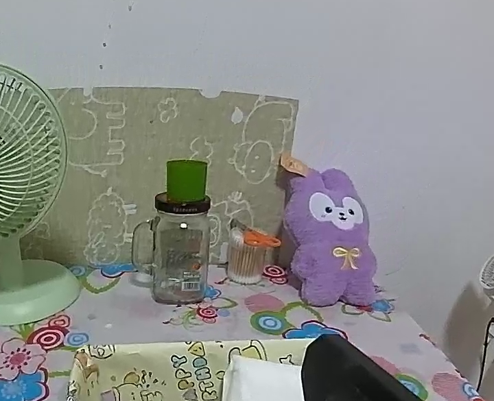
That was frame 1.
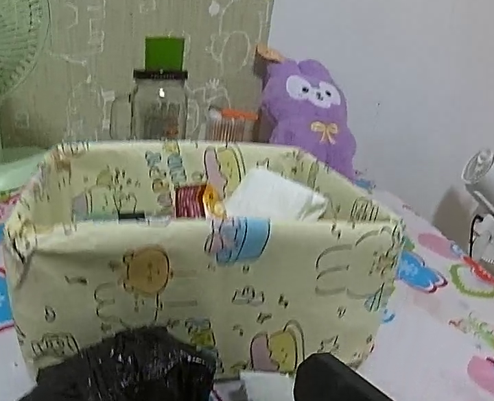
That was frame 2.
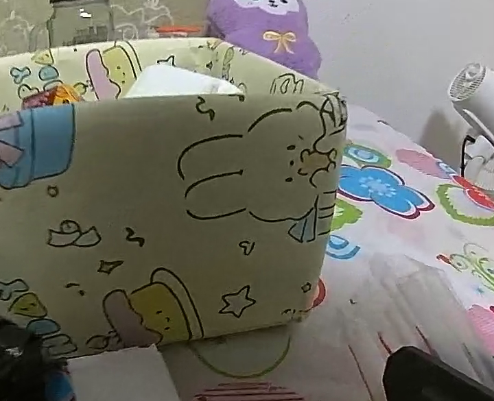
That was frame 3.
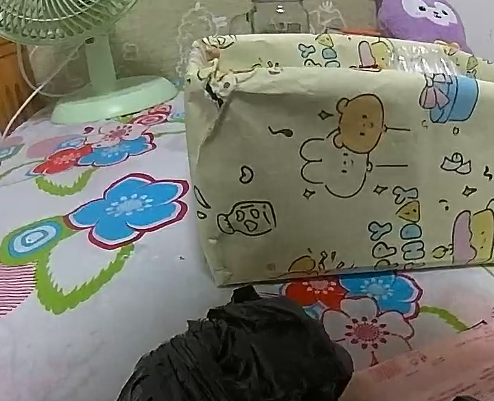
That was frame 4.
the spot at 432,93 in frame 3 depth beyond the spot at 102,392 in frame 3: 67.2 centimetres.
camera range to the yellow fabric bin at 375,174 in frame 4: 16.8 centimetres.
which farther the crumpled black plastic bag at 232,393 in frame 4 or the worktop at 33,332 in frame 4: The worktop.
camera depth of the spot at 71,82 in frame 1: 57.9 centimetres.
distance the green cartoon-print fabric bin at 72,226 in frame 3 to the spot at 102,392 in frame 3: 5.0 centimetres.
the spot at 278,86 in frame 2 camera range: 64.2 centimetres.
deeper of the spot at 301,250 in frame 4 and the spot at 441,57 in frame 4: The spot at 441,57 in frame 4.
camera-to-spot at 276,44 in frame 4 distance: 28.1 centimetres.
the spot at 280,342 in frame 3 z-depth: 16.5 centimetres.
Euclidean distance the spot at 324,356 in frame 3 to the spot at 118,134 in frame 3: 11.7 centimetres.
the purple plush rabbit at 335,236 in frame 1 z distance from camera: 60.3 centimetres.
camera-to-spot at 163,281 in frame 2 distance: 17.6 centimetres.
